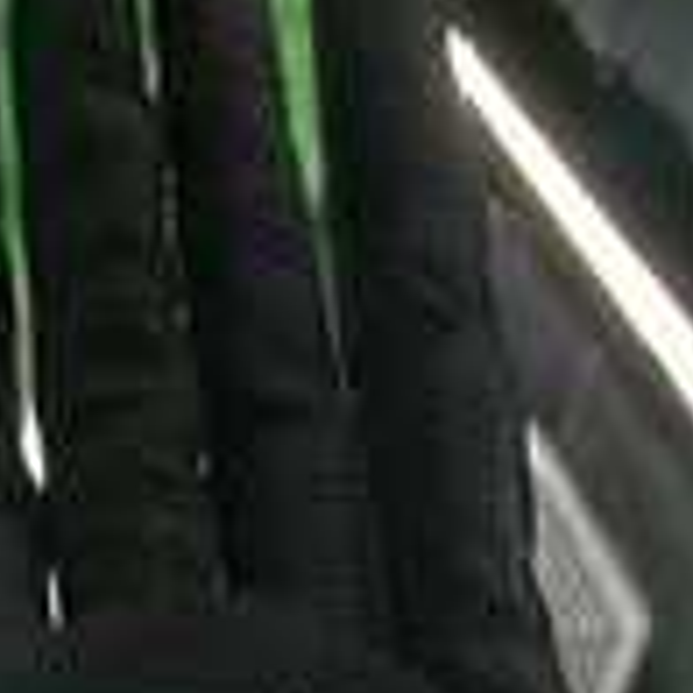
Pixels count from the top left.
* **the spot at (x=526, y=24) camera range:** 2.3 metres.
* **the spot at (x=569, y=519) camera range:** 2.0 metres.
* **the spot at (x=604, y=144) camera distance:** 2.1 metres.
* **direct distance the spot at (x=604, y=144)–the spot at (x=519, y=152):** 0.2 metres.
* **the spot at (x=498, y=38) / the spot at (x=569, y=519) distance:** 0.8 metres.
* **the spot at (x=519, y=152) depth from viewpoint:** 2.1 metres.
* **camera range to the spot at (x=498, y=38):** 2.3 metres.
